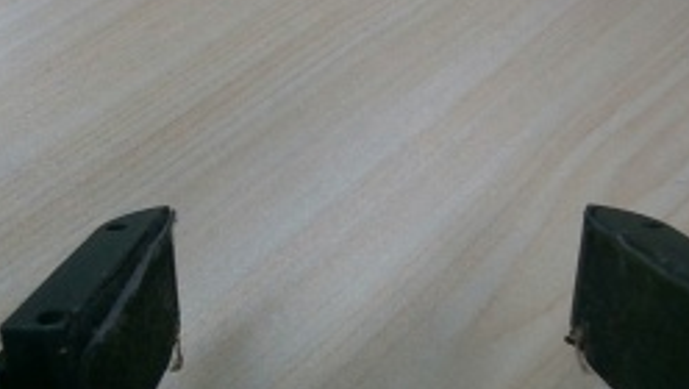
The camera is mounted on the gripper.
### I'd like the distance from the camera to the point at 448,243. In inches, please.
Somewhere near 5.3 inches.

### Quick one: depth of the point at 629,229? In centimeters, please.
Looks like 8.6 centimeters.

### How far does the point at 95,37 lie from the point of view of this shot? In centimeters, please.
Approximately 15.4 centimeters.

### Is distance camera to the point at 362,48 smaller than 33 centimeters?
yes

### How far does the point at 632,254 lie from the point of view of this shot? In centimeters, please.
The point at 632,254 sits about 8.1 centimeters away.

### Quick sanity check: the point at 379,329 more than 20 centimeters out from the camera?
no

